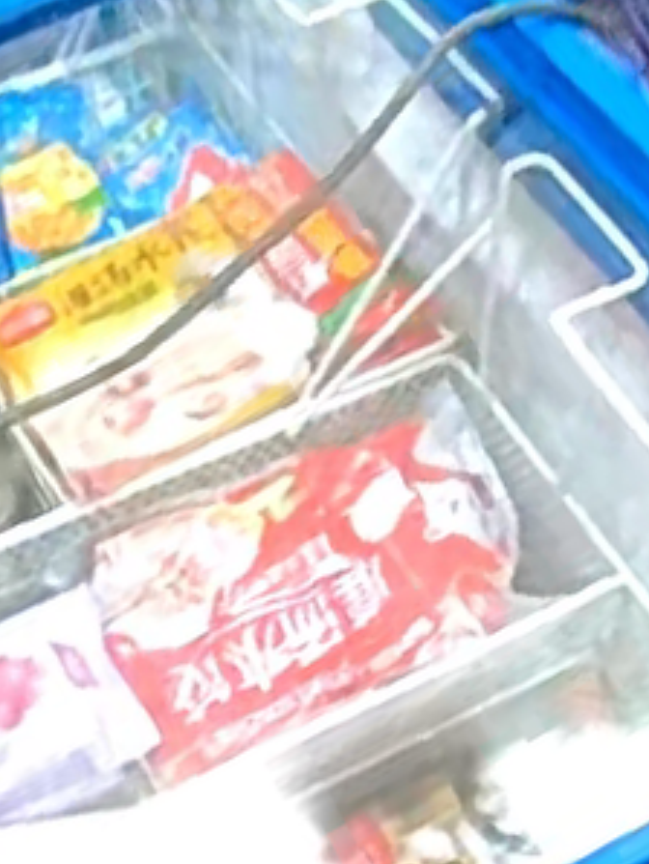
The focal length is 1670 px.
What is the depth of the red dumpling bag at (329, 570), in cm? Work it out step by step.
Endpoints: (118, 672), (502, 485)
True size ~ 21.8 cm
Size in the image = sqrt((502 - 118)**2 + (672 - 485)**2) = 427 px
Depth = focal length * true size / size in the image = 1670 * 21.8 / 427 = 85.3 cm
